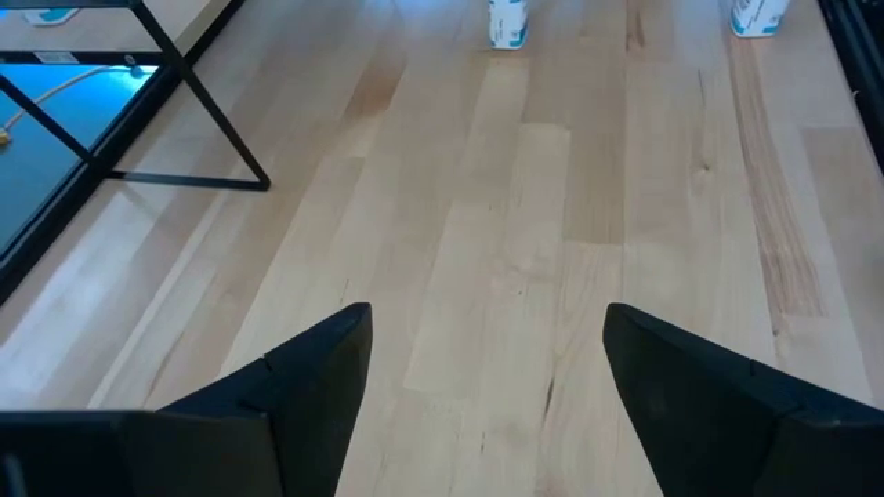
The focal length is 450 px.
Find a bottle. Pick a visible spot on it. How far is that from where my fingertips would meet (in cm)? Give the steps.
Where the fingertips would meet: at (487, 330), depth ~ 11.0 cm
Bottle: at (507, 26), depth ~ 47.1 cm
Forward = object depth - fingertip depth = 47.1 - 11.0 = 36.1 cm
Right of the fingertips ~ 5.5 cm
Down from the fingertips ~ -25.8 cm
Total distance = sqrt(forward**2 + right**2 + down**2) = sqrt(36.1**2 + 5.5**2 + (-25.8)**2) = 44.7 cm
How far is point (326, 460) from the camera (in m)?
0.08
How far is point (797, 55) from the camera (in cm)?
42.6
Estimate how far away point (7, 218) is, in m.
0.43
